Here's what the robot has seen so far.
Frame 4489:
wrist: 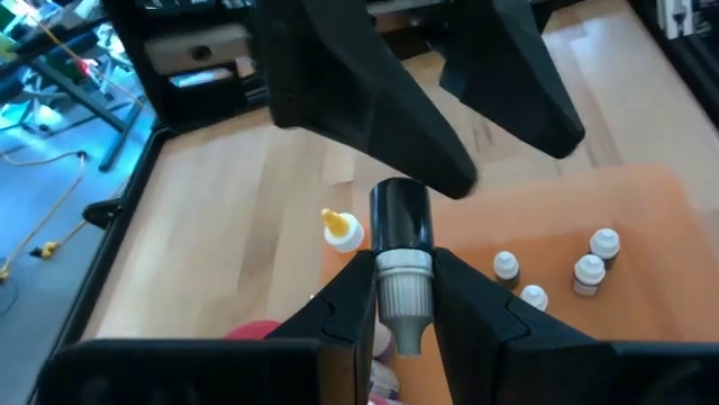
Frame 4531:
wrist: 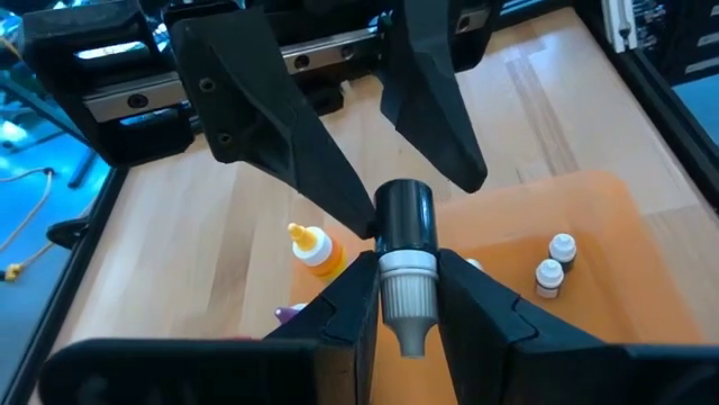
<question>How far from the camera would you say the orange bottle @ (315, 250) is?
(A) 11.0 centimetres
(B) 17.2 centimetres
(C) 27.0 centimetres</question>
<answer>(C) 27.0 centimetres</answer>
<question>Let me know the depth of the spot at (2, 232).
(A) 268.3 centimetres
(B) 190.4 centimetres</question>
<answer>(A) 268.3 centimetres</answer>
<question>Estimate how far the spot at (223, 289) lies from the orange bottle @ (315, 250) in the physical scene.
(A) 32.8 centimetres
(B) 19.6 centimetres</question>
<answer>(B) 19.6 centimetres</answer>
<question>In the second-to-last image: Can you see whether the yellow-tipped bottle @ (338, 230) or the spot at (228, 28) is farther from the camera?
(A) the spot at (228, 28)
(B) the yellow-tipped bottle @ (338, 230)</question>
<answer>(B) the yellow-tipped bottle @ (338, 230)</answer>
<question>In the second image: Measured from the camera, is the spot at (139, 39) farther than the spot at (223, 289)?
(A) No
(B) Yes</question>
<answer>(A) No</answer>
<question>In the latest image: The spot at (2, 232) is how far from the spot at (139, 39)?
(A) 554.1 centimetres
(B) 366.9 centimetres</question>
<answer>(B) 366.9 centimetres</answer>
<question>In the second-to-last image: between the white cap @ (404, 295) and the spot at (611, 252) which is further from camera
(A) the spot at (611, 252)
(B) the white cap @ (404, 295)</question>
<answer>(A) the spot at (611, 252)</answer>
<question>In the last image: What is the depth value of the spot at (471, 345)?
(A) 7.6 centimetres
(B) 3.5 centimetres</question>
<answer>(A) 7.6 centimetres</answer>
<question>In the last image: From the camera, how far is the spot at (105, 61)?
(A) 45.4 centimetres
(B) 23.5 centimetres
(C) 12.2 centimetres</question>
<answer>(C) 12.2 centimetres</answer>
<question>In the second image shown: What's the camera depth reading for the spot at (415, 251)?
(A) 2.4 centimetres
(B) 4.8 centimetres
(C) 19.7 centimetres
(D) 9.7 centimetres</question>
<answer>(D) 9.7 centimetres</answer>
